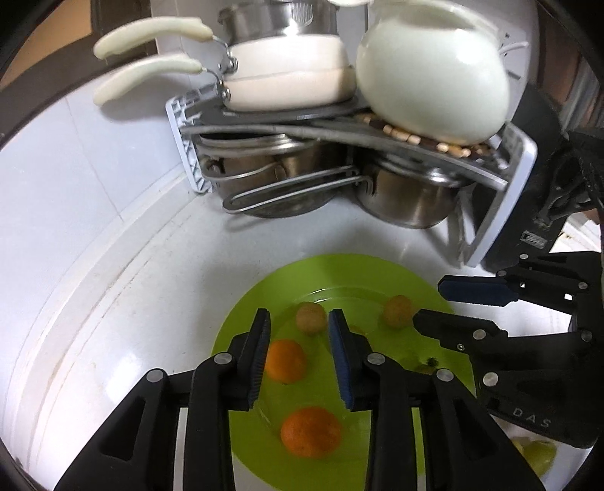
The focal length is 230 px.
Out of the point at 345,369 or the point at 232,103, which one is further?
the point at 232,103

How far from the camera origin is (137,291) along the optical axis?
234mm

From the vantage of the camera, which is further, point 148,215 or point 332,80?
point 148,215

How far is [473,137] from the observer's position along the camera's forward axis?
0.447 ft

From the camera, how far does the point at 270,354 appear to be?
0.157 meters

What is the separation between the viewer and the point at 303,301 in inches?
8.27

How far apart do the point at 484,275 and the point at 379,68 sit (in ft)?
0.831

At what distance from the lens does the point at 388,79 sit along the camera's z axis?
131mm

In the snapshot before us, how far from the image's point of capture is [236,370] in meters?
0.076

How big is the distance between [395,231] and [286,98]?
0.200 m

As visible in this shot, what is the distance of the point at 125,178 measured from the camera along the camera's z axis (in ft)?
0.761

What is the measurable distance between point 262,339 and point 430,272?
0.211 metres

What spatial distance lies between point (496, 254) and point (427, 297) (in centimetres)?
12.2

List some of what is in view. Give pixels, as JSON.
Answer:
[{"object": "pale fruit", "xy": [536, 453]}, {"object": "grey dish rack", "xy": [502, 212]}, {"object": "green plate", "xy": [257, 302]}, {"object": "white pot", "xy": [430, 72]}]

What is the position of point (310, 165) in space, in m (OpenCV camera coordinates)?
(0.012, -0.099, 0.240)

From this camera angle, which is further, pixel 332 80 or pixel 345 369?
pixel 332 80

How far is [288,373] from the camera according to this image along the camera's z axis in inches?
5.95

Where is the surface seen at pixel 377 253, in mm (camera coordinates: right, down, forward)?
(88, -2, 251)
